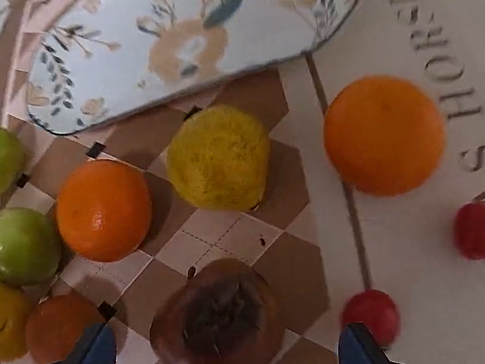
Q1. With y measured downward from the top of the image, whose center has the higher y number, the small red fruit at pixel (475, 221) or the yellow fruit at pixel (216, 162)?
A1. the small red fruit

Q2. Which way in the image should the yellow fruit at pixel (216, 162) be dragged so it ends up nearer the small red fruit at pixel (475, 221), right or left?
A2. right

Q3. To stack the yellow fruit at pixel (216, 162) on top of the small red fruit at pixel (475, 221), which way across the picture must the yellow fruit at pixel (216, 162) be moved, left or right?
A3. right

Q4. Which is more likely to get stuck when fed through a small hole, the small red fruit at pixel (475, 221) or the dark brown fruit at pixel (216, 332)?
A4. the dark brown fruit

